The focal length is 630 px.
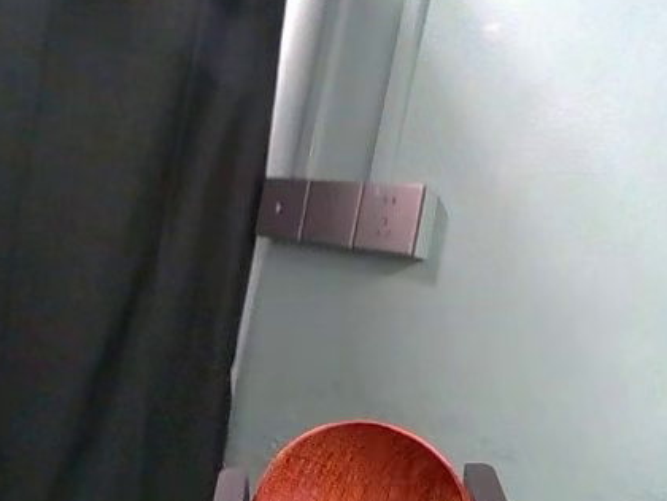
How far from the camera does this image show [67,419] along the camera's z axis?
31.92 inches

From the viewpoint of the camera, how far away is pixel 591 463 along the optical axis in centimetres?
63.3

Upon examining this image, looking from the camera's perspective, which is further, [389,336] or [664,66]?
[389,336]

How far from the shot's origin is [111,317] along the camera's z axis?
83.0cm

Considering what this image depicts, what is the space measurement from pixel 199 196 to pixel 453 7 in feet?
1.38

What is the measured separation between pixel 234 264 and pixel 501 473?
17.88 inches

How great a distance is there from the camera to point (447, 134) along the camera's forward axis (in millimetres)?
783

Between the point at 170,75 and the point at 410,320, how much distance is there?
1.502 ft

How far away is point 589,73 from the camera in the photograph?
69.1 cm

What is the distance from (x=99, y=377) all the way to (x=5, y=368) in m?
0.12

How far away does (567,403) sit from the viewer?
655 millimetres

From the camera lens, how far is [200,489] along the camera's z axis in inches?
34.40

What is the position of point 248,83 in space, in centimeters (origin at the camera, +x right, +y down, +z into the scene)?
(-12.3, -24.1, 90.4)

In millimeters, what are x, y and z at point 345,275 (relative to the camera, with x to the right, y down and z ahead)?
(15, 34, 841)

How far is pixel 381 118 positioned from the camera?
33.13 inches

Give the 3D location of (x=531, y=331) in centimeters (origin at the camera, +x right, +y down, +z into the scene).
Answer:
(21.5, 8.9, 68.8)

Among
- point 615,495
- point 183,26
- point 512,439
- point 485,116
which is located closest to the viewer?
point 615,495

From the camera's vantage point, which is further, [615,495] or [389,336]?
[389,336]

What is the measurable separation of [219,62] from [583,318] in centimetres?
58.4

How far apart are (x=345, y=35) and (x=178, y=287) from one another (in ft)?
1.41

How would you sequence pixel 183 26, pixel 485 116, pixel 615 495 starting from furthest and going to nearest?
pixel 183 26
pixel 485 116
pixel 615 495

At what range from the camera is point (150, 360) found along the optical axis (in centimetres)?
86.3

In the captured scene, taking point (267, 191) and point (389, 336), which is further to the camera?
point (267, 191)
